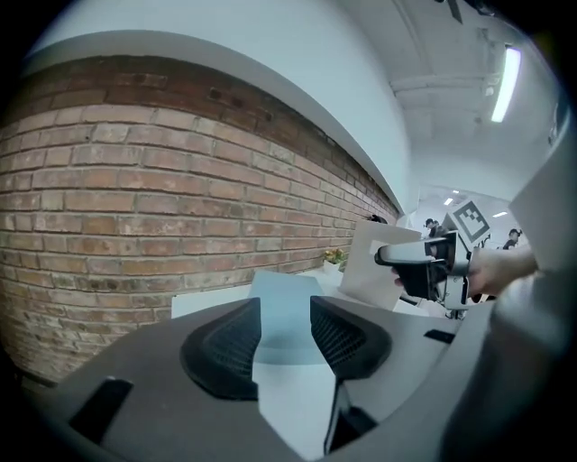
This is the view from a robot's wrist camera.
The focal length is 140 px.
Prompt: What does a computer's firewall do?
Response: A firewall monitors network traffic and blocks connections that its security rules don't allow.

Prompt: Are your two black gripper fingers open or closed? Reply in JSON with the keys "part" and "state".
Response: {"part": "gripper fingers", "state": "open"}

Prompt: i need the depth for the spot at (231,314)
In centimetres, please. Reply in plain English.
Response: It's roughly 7.5 cm from the lens.

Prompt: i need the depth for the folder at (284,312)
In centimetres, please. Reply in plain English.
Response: It's 30.6 cm away.

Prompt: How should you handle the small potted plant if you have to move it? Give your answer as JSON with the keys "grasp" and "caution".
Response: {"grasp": "hold it gently by the pot, not by the leaves or flowers", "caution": "keep it upright and move it slowly so it doesn't tip"}

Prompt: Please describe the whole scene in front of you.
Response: A wide, fisheye-like view shows an indoor room with a brick wall on the left and a white ceiling with a bright light on the right. Two black gripper fingers reach toward a pale blue, flat-looking item on a white surface, with a small potted plant behind it. On the right, a hand is near another gripper device that has a black and white square marker on it.

